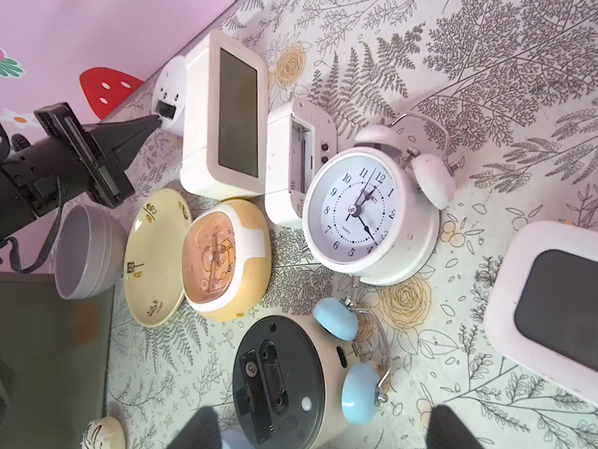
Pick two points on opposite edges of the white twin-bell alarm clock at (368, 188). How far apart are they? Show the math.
Real span ≈ 8.1 cm
Endpoints: (321, 170), (439, 216)
Apparent span = sqrt((439 - 321)^2 + (216 - 170)^2) = 127 px
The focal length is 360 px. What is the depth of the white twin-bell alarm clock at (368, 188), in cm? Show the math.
Depth = focal length * real span / apparent span = 360 * 8.1 / 127 = 23.0 cm
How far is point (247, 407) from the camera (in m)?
0.252
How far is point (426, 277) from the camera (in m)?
0.242
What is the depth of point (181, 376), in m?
0.391
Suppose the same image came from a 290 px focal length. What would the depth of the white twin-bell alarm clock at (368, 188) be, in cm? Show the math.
Depth = focal length * real span / apparent span = 290 * 8.1 / 127 = 18.5 cm
